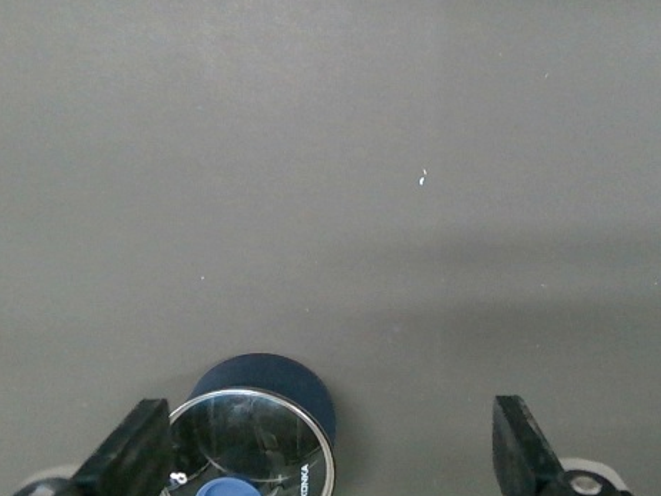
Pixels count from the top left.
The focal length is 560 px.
Between point (136, 126) and point (84, 419), the object deeper in the scene is point (84, 419).
Between point (183, 69) and point (57, 378), the object deeper in the scene is point (57, 378).
From the lens, point (571, 303) is about 54.5 cm away.
Taking depth into account, point (147, 312) and point (183, 69) are 24.5 cm apart.
Looking through the camera, point (656, 436) is about 57.5 cm away.
